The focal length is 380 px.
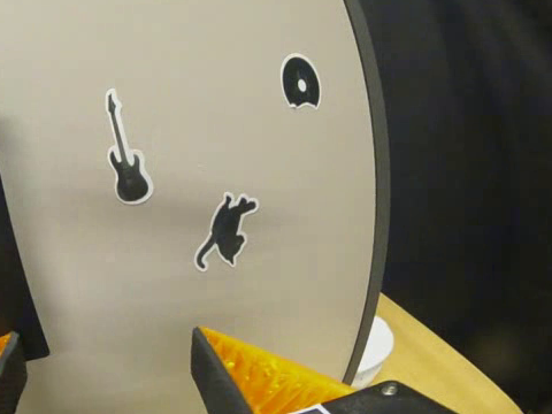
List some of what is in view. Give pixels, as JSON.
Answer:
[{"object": "cabinet door", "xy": [121, 185]}]

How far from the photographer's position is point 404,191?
1.132 m

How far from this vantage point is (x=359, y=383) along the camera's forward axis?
1.996ft

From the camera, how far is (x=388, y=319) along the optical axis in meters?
0.956

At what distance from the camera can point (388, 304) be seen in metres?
1.024

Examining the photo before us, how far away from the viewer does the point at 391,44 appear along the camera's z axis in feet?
3.329

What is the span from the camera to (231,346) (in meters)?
0.141

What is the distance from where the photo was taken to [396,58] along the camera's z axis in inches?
40.48

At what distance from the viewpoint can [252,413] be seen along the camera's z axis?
9.8 cm
